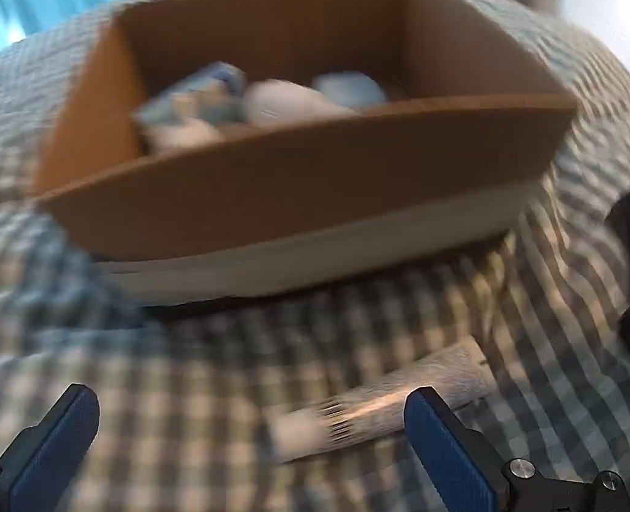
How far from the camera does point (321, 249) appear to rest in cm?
14.1

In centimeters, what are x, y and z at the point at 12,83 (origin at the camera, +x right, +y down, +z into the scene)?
(-35.6, -22.6, 31.3)

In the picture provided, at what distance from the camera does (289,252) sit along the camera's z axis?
0.14 metres

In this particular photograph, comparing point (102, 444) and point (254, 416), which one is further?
point (254, 416)

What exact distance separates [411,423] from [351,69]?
260 millimetres

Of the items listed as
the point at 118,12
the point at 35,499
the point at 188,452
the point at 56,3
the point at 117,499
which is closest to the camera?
the point at 35,499

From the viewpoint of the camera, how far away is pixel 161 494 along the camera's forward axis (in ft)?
0.35

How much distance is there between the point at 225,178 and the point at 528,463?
0.359 ft

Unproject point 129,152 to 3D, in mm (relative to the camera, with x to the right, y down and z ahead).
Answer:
(-103, -62, 190)

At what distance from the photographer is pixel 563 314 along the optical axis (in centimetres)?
16.4

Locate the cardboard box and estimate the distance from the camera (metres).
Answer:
(296, 183), 0.109 metres

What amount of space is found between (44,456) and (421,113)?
0.13 m

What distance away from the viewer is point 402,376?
0.16 m

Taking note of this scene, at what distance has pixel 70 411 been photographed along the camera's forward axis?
77 millimetres

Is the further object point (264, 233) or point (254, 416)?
point (254, 416)

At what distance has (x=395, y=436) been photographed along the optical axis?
152 mm

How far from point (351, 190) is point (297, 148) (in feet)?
0.09

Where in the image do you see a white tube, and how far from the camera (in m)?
(380, 404), 0.153 m

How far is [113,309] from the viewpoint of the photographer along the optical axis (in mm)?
173
